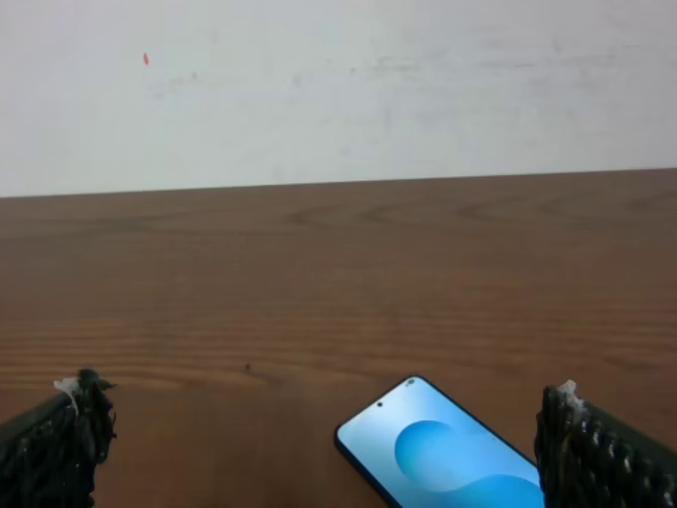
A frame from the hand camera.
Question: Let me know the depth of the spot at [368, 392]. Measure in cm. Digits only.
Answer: 30.7

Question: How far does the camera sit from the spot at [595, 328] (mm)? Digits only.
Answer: 356

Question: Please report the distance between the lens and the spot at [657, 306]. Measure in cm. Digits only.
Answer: 37.5

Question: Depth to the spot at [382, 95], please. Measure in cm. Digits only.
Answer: 55.7

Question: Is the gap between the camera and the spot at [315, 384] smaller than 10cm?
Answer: Nope

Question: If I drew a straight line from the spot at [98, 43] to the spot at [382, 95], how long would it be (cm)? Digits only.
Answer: 33.7

